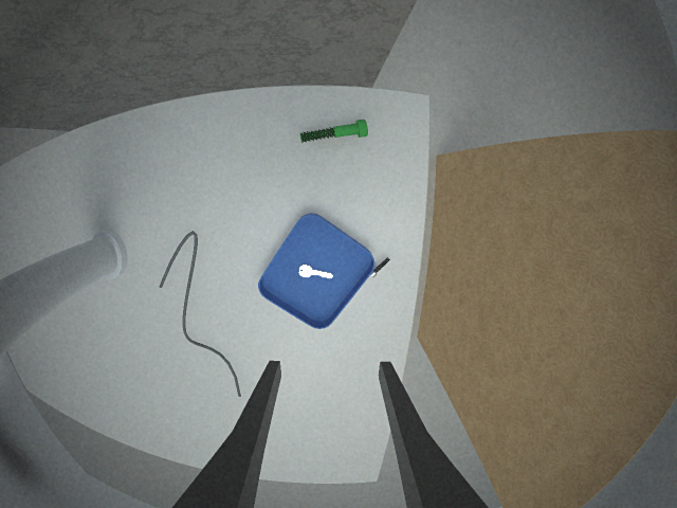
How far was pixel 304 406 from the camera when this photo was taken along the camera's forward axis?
0.48 m

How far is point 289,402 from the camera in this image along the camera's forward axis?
473mm

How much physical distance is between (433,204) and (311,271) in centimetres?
97.5

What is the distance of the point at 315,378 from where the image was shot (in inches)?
17.98

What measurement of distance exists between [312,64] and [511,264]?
820mm

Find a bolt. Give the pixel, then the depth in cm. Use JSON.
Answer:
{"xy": [379, 267], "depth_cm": 39.5}

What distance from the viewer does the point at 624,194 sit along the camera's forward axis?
265 millimetres

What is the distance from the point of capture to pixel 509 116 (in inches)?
42.81

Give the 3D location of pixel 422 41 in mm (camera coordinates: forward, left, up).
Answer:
(984, -407, 1026)

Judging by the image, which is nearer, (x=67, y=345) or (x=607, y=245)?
(x=607, y=245)

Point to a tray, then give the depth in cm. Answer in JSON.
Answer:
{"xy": [324, 256], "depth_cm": 39.4}

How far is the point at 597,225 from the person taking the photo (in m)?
0.34

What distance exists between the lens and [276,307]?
41.6 centimetres

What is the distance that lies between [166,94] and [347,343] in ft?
3.59

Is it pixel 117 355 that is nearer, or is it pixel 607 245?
pixel 607 245

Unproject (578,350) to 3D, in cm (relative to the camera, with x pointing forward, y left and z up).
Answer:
(36.3, -47.6, -19.2)

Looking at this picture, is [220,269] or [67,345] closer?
[220,269]

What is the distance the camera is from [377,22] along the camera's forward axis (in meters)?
0.44

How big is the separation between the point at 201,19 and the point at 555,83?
1.80m
